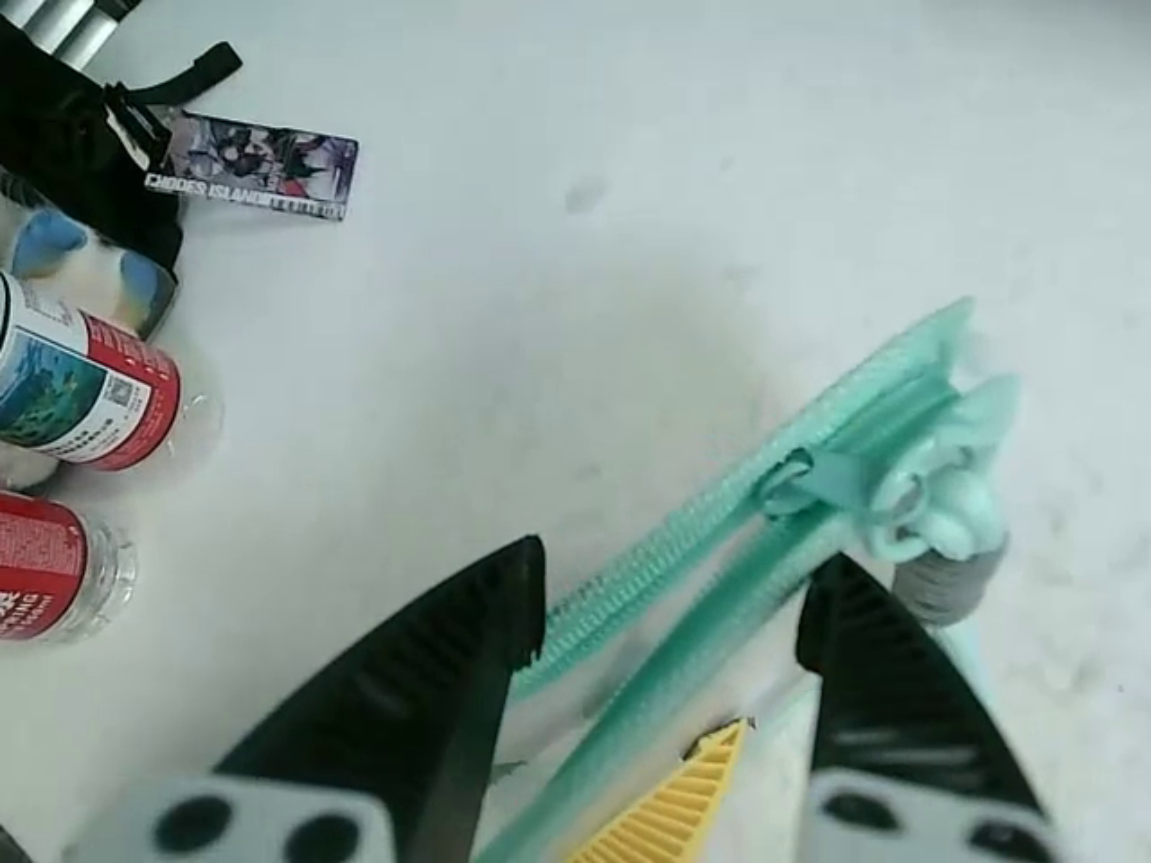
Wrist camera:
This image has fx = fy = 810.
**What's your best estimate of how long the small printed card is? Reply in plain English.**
around 0.095 m

